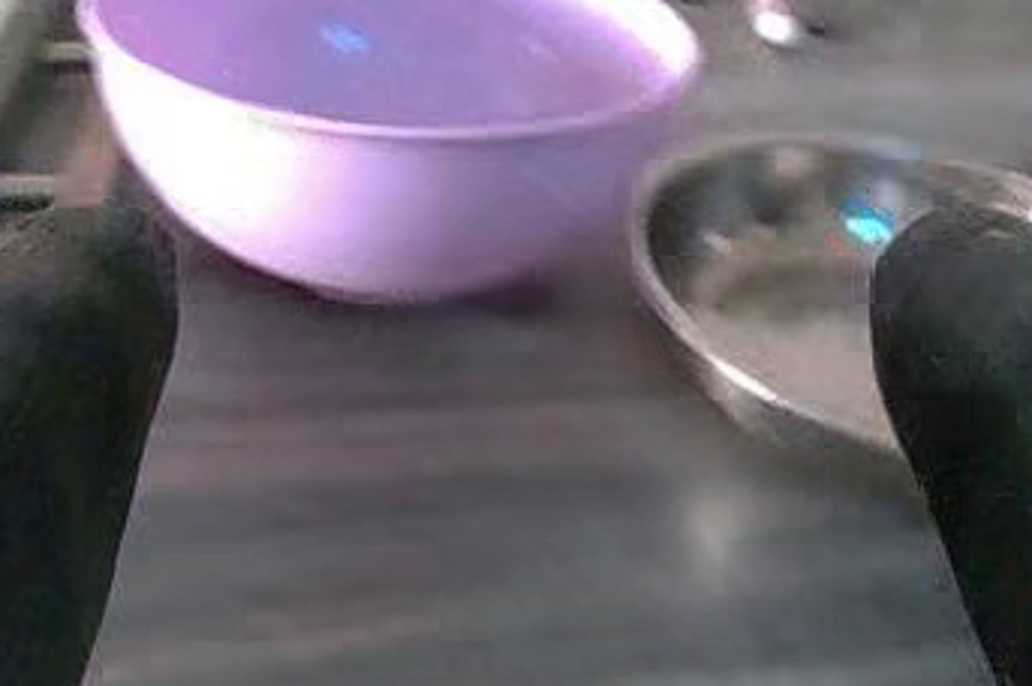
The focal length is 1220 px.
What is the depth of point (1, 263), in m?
0.08
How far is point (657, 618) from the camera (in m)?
0.20
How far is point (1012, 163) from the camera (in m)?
0.39
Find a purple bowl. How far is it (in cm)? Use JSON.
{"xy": [380, 88], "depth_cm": 32.3}
